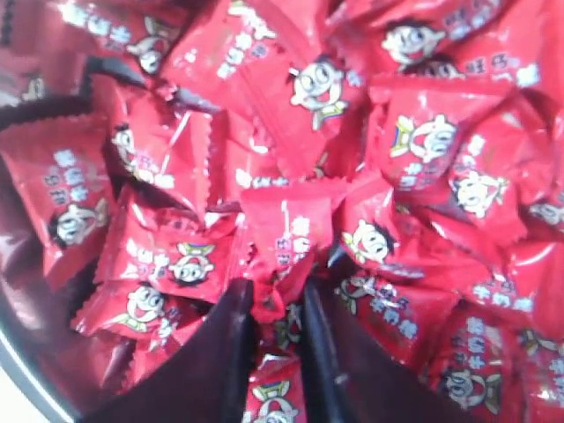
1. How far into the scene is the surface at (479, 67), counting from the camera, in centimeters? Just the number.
9.3
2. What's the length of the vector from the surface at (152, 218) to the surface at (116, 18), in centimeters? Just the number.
5.1
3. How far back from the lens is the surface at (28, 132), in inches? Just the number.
4.1
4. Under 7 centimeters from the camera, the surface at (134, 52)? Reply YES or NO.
NO
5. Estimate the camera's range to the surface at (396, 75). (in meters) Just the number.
0.093
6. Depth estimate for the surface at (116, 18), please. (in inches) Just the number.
3.8
